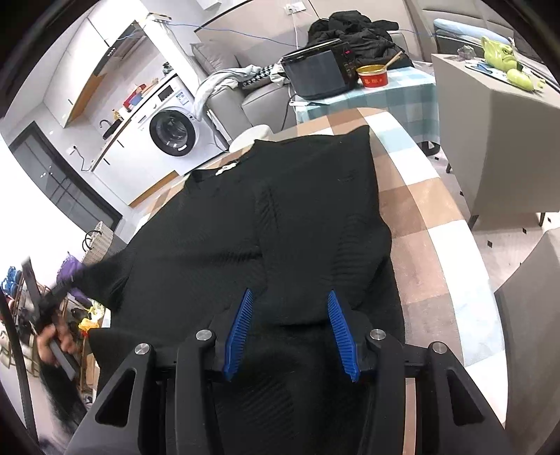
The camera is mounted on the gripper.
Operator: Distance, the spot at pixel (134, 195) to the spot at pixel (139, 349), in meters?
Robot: 3.166 meters
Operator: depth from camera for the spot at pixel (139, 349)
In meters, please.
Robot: 0.062 meters
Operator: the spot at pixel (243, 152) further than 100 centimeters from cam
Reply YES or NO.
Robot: NO
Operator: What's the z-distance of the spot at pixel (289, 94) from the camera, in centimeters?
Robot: 123.6 centimeters
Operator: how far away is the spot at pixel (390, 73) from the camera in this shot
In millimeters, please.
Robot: 690 millimeters
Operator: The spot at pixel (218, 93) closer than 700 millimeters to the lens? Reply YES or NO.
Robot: NO
